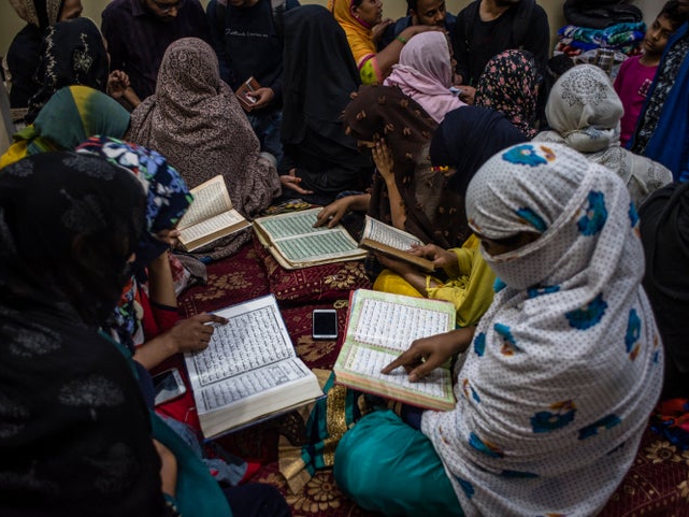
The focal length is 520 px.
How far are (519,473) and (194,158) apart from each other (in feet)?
6.89

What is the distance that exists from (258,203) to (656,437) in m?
2.02

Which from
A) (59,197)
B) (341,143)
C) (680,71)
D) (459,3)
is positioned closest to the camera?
(59,197)

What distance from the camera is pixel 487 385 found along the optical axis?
111 centimetres

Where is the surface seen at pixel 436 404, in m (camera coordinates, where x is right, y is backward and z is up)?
(0.24, -1.33, -0.37)

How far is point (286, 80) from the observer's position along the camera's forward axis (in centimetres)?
304

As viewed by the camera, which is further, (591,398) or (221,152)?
(221,152)

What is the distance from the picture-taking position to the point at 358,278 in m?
2.21

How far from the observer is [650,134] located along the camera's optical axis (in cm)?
265

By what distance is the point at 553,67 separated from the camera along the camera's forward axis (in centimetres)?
397

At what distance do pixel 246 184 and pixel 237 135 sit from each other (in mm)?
256

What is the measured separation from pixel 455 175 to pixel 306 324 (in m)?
0.81

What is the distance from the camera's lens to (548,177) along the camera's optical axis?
3.36ft

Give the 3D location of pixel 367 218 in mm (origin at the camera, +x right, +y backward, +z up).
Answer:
(93, -2127, 164)

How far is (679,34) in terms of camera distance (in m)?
2.45

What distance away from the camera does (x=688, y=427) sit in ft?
4.85

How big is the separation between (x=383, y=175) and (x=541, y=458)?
143 cm

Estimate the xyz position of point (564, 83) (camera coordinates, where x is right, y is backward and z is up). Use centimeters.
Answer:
(91, -214, 72)

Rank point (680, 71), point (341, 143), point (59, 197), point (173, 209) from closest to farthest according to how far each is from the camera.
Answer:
point (59, 197), point (173, 209), point (680, 71), point (341, 143)

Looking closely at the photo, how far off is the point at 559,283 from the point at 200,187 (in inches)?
77.5

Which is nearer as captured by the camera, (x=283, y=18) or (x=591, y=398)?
(x=591, y=398)

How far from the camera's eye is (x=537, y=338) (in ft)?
3.32

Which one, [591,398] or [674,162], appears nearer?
[591,398]
